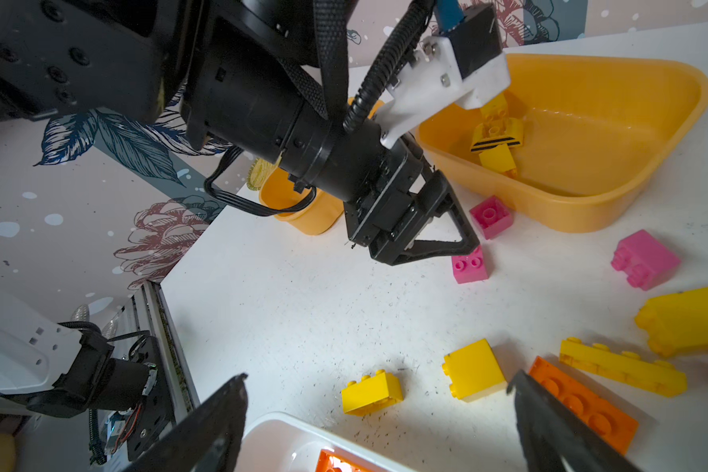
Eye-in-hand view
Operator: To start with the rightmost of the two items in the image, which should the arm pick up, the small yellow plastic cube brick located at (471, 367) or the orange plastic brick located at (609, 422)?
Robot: The orange plastic brick.
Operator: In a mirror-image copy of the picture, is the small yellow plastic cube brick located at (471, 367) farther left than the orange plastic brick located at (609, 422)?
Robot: No.
